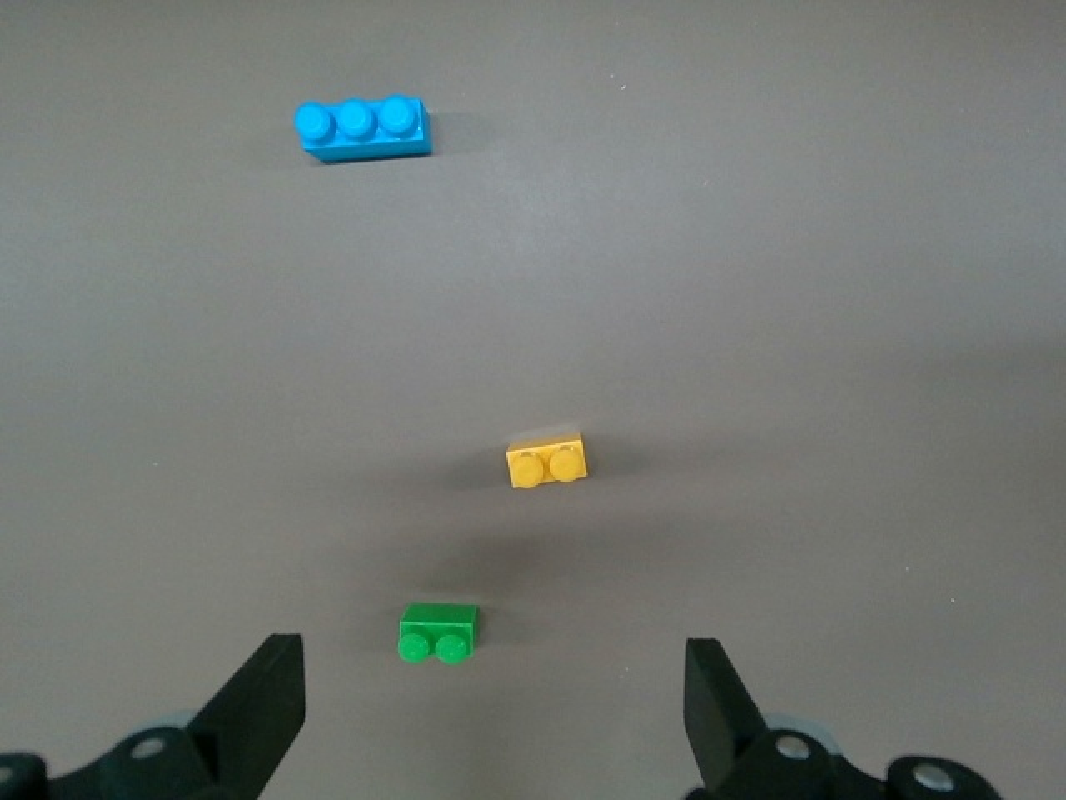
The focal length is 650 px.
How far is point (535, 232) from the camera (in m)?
0.54
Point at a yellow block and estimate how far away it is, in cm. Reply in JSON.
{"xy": [553, 459], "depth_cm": 51.2}
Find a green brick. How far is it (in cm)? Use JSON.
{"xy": [435, 629], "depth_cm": 54.8}
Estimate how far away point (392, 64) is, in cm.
51.8
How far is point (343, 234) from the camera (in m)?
0.54
